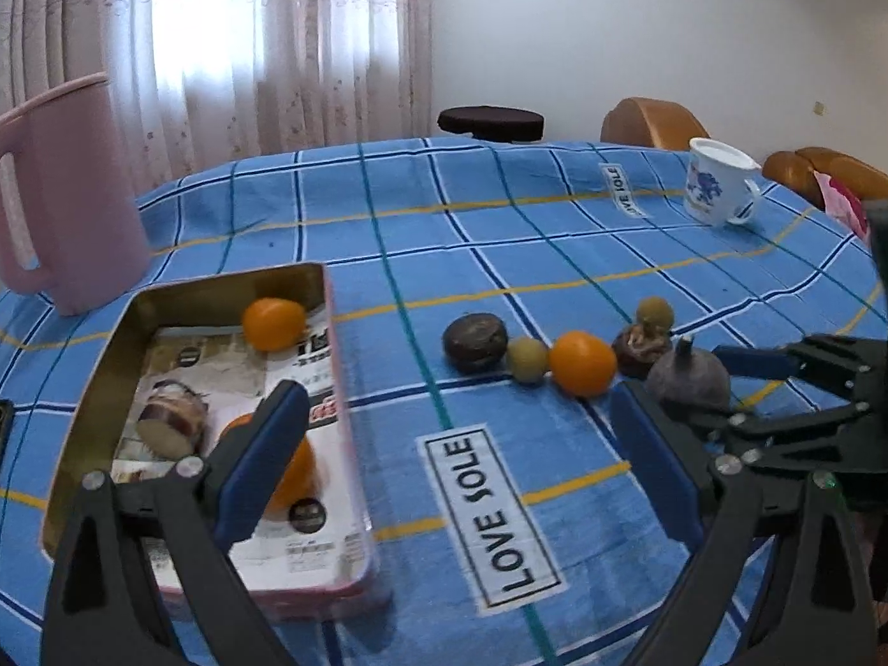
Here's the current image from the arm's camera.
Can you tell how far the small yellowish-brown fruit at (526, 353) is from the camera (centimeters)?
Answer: I'd estimate 21.1 cm.
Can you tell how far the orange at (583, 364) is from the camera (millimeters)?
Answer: Looks like 195 mm.
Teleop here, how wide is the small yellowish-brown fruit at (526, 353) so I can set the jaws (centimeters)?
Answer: Probably around 2.3 cm.
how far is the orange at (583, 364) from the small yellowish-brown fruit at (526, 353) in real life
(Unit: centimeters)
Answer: Looks like 3.3 cm.
